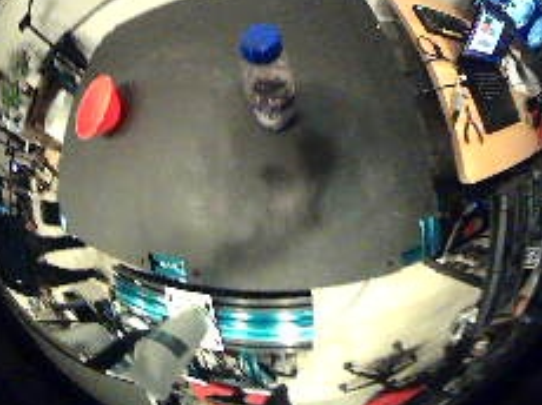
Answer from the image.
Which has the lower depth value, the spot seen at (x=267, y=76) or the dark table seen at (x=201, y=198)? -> the spot seen at (x=267, y=76)
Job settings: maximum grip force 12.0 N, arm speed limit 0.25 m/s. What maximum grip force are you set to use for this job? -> The maximum grip force is set to 12.0 N.
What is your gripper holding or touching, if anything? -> I can't see my gripper clearly enough to say whether it is holding or touching anything.
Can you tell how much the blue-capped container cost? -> No, I can't tell its price from a photo.
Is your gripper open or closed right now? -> Hard to tell from this view
